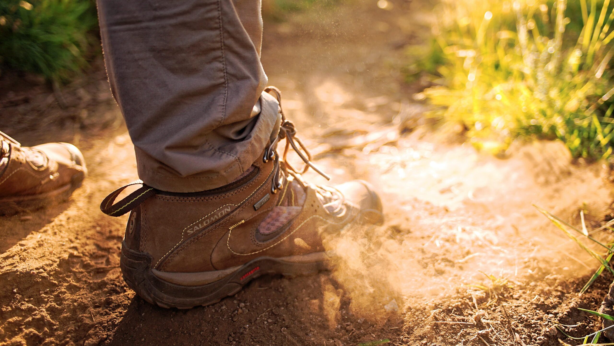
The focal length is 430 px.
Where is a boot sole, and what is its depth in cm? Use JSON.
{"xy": [208, 290], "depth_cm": 40.1}
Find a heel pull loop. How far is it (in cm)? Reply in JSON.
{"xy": [126, 200], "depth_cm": 36.7}
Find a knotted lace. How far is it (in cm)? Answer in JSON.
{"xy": [289, 143], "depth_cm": 43.8}
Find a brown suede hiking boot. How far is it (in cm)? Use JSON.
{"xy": [236, 229], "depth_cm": 39.9}
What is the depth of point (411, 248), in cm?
47.8
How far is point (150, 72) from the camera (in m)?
0.309
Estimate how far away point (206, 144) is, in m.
0.340
